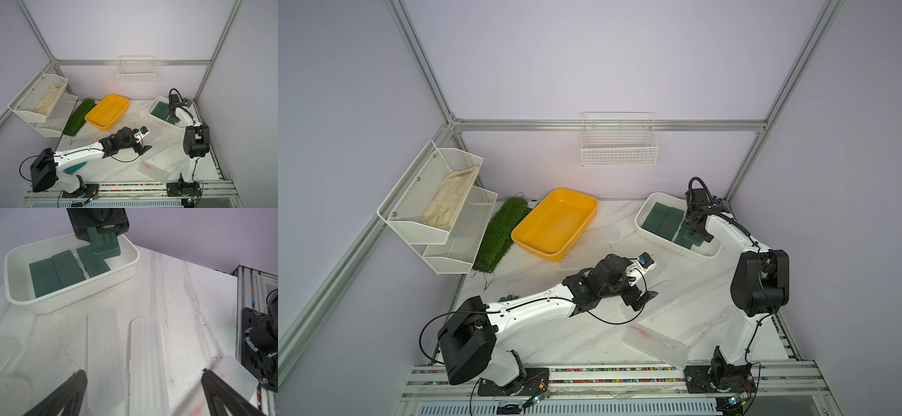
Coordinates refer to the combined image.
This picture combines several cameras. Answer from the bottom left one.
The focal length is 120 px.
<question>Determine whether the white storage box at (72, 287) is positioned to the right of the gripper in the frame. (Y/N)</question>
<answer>N</answer>
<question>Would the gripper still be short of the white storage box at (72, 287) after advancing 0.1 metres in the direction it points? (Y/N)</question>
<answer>Y</answer>
